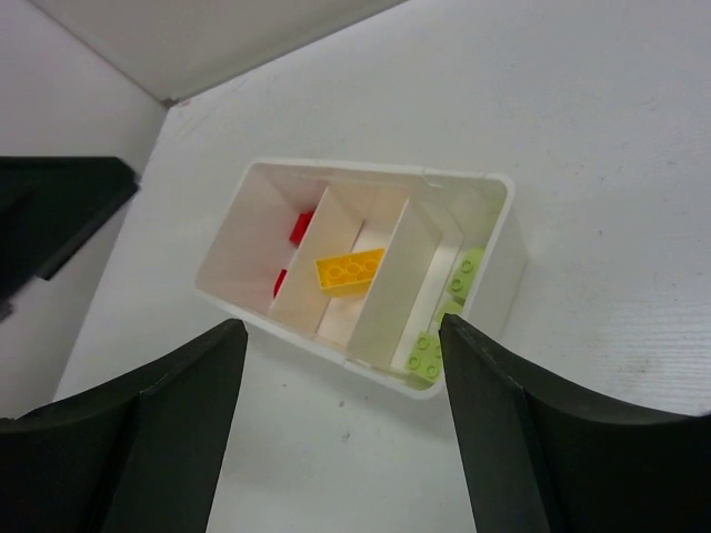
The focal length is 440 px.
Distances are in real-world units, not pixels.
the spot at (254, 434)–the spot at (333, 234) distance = 20.2 centimetres.
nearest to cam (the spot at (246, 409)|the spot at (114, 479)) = The spot at (114, 479).
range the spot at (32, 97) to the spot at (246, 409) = 65.9 centimetres.
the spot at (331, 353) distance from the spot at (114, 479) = 21.1 centimetres.
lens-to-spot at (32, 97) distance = 71.1 centimetres.
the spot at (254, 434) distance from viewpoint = 41.1 centimetres.
